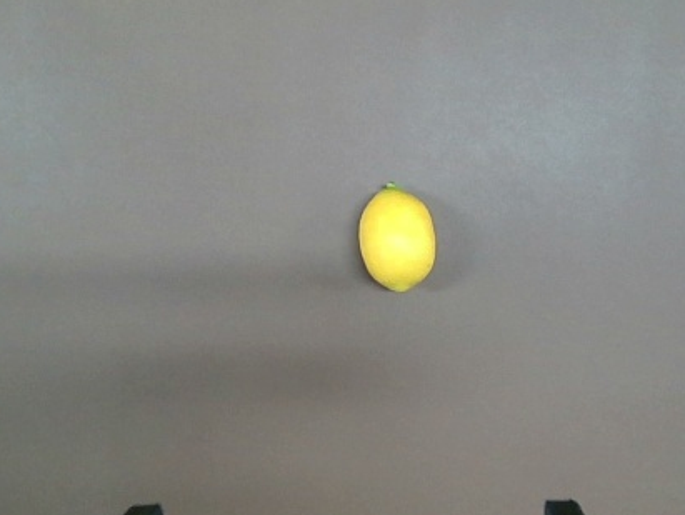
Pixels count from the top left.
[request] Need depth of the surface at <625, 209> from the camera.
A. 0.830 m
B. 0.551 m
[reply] B. 0.551 m
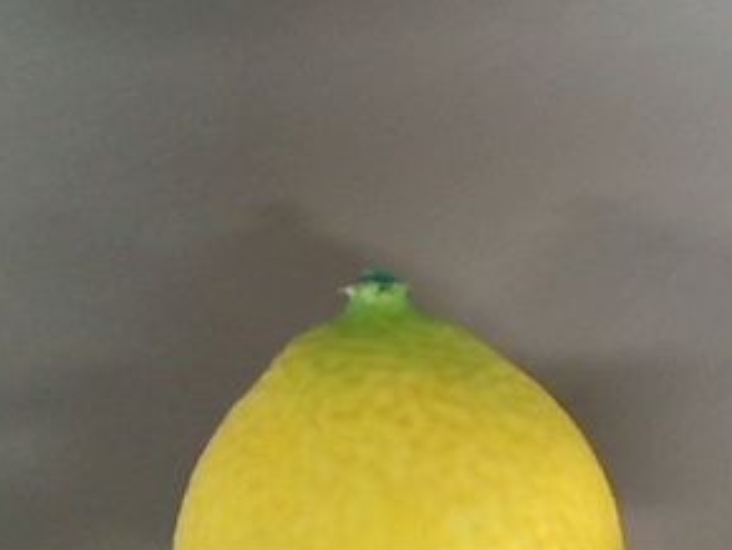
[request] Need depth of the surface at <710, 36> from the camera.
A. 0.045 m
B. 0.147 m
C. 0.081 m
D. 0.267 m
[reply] B. 0.147 m
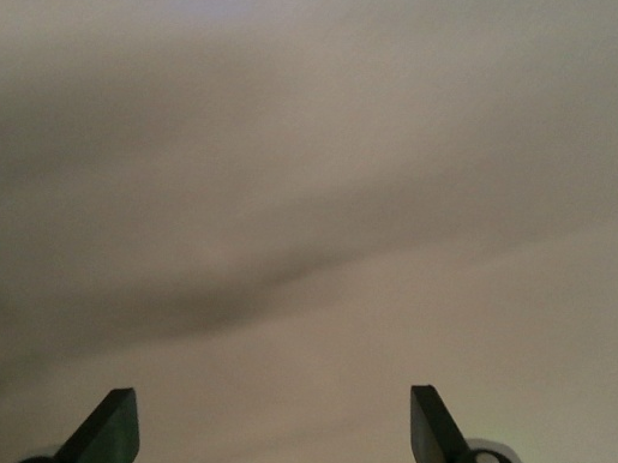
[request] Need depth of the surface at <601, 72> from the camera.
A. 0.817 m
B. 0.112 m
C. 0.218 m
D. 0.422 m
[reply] C. 0.218 m
